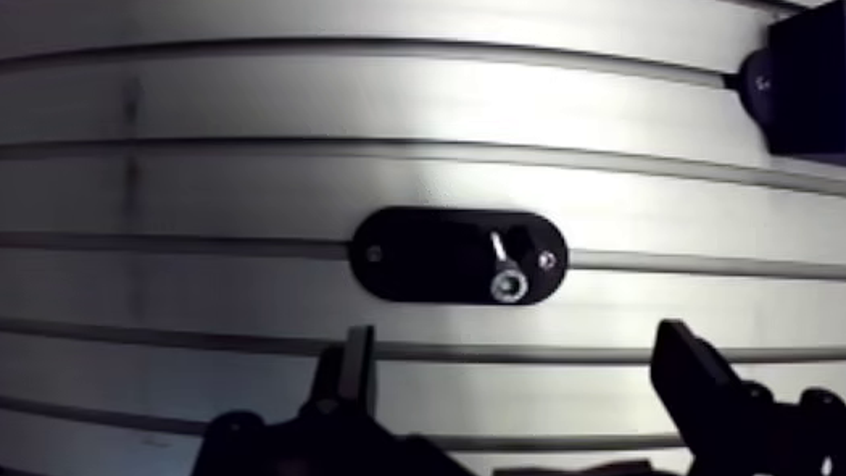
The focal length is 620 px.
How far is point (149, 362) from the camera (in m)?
0.309
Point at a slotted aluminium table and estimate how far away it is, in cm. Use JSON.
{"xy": [213, 175], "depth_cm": 29.5}
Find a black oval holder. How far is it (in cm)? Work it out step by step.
Location: (423, 255)
Endpoints: (346, 252), (569, 259)
Span in pixels = √((569 - 346)² + (259 - 252)²) = 223 px
Actual span ≈ 10.6 cm
Distance = focal length · actual span / span in pixels = 620 · 10.6 / 223 = 29.5 cm
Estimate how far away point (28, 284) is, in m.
0.303
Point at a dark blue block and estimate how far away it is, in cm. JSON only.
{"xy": [845, 83], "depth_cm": 22.0}
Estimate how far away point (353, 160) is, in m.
0.294
